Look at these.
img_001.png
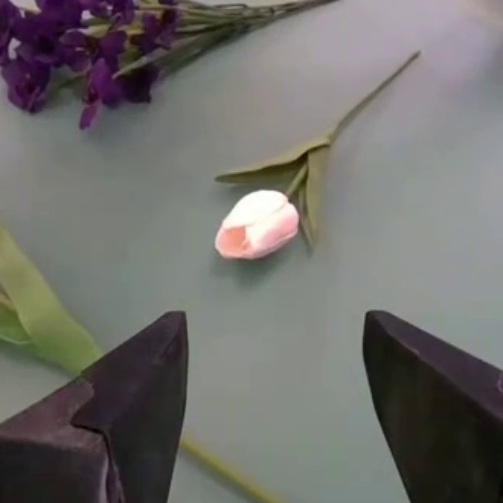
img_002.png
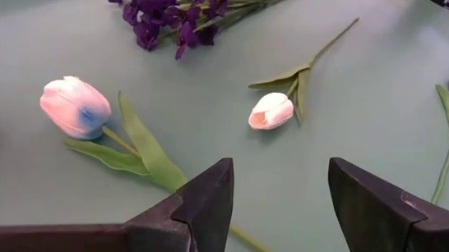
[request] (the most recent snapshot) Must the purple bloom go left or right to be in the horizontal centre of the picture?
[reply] right
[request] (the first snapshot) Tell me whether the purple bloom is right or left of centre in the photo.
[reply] left
